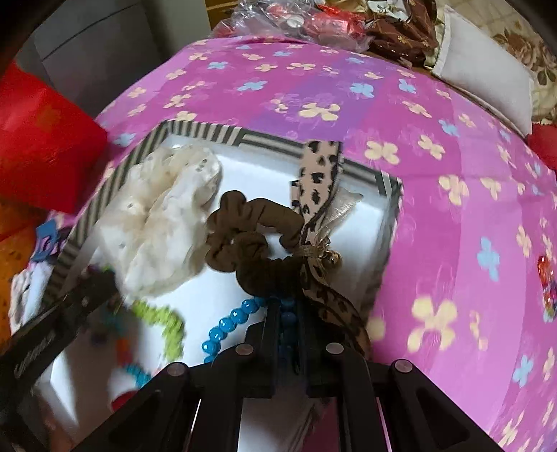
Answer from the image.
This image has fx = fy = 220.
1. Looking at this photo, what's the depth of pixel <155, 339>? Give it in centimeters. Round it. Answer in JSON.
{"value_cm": 12}
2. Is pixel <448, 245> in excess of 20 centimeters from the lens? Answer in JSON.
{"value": false}
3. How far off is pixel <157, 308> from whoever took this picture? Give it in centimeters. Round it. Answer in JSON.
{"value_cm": 13}
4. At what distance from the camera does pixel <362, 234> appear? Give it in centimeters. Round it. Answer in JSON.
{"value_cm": 15}
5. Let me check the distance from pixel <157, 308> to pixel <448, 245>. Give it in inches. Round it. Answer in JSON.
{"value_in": 9}
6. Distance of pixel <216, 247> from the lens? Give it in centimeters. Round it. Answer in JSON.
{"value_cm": 13}
